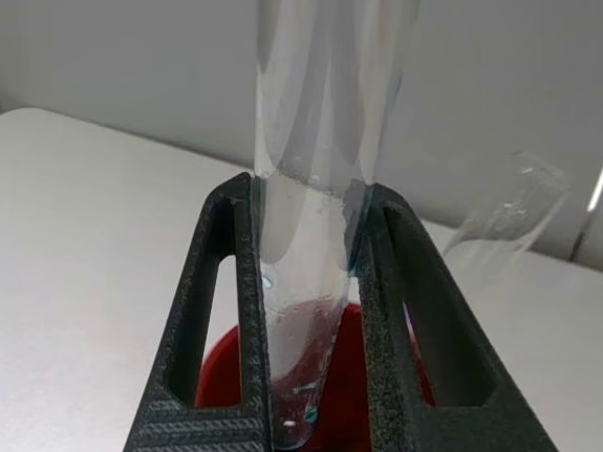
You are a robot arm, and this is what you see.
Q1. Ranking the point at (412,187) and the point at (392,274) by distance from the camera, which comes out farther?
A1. the point at (412,187)

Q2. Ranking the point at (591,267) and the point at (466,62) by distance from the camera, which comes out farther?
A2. the point at (591,267)

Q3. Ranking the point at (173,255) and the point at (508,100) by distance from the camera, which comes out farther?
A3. the point at (173,255)

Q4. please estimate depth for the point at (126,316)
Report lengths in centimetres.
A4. 35.5 centimeters

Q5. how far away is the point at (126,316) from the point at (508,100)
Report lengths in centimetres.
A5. 22.1 centimeters

